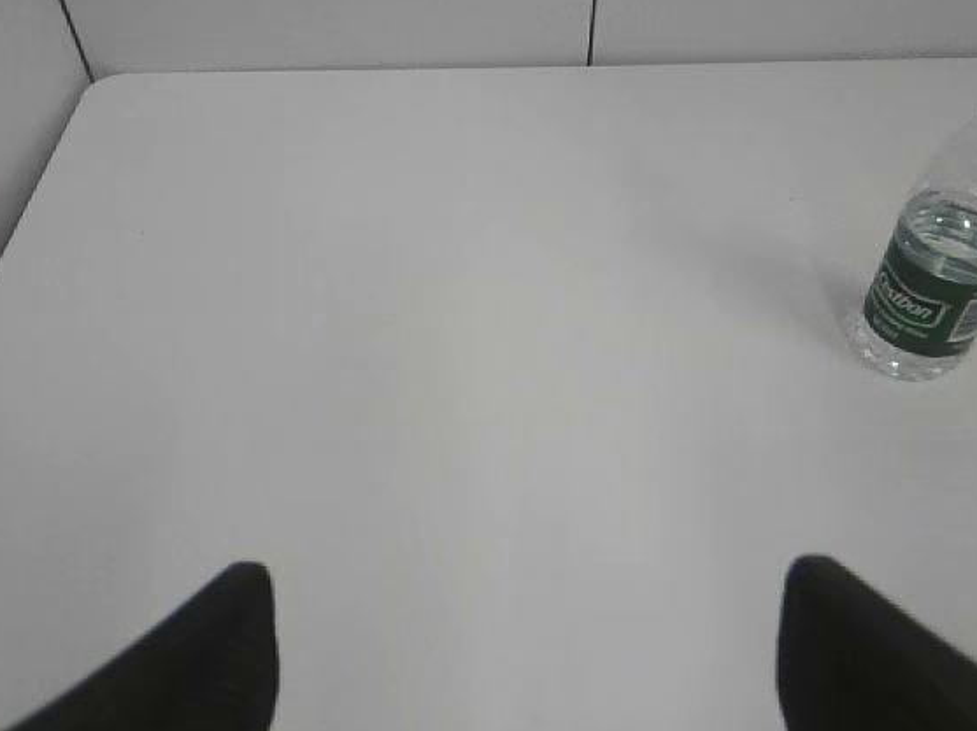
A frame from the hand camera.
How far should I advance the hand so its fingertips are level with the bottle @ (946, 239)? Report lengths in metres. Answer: 0.321 metres
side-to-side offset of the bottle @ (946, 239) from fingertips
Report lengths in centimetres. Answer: right 20.8 centimetres
